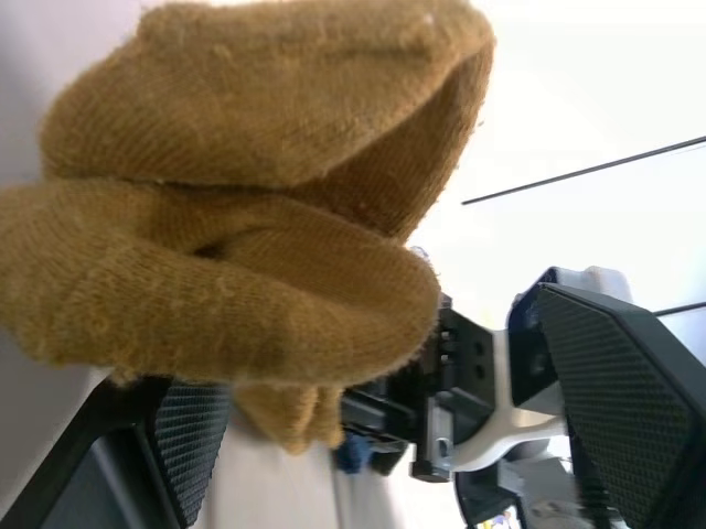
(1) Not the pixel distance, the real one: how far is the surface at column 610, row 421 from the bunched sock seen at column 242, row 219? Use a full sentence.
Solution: The vector from the surface at column 610, row 421 to the bunched sock seen at column 242, row 219 has a length of 6.9cm.
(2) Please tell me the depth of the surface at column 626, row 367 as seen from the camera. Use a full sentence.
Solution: The range from the camera to the surface at column 626, row 367 is 6.7cm.
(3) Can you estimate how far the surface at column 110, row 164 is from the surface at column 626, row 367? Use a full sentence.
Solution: Measured point to point, the surface at column 626, row 367 and the surface at column 110, row 164 are 8.5cm apart.
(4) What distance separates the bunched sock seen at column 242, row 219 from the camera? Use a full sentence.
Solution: The camera sees the bunched sock seen at column 242, row 219 at a depth of 6.9cm.
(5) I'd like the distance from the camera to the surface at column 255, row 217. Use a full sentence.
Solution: The surface at column 255, row 217 sits 6.9cm from the camera.
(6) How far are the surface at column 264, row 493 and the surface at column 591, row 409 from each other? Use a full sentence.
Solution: Measured in 3D, the distance from the surface at column 264, row 493 to the surface at column 591, row 409 is 12.1cm.
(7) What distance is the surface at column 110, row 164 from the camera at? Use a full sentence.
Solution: From where the picture was taken, the surface at column 110, row 164 is about 6.4cm away.
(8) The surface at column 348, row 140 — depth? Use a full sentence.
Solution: The range from the camera to the surface at column 348, row 140 is 6.4cm.
